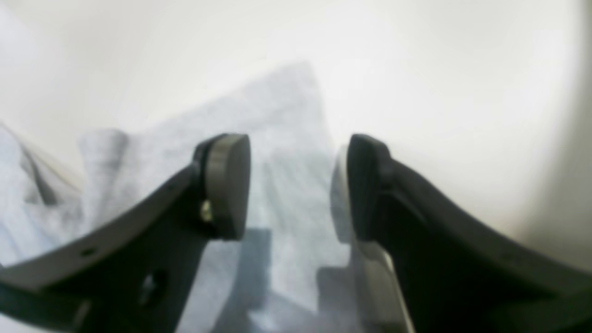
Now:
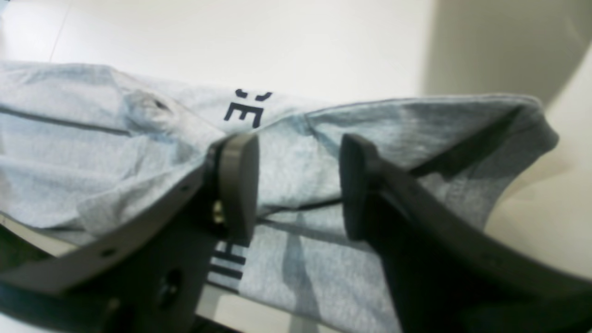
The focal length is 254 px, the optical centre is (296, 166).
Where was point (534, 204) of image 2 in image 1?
out of view
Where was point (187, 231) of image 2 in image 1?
on the gripper
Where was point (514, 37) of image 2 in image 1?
out of view
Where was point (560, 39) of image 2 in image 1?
out of view
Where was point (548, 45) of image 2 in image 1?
out of view
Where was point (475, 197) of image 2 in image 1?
out of view
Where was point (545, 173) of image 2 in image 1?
out of view
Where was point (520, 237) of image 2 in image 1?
out of view
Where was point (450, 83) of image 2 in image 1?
out of view
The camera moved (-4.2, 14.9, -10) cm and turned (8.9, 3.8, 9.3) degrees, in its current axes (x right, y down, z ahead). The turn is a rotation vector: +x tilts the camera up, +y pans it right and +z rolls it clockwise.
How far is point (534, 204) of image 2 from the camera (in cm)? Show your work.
Match in image 1: out of view, so can't triangulate
Depth by eye: about 16.9 cm
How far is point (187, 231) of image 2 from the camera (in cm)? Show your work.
Match in image 1: it moves with the camera, so can't triangulate
Depth by eye: about 7.2 cm
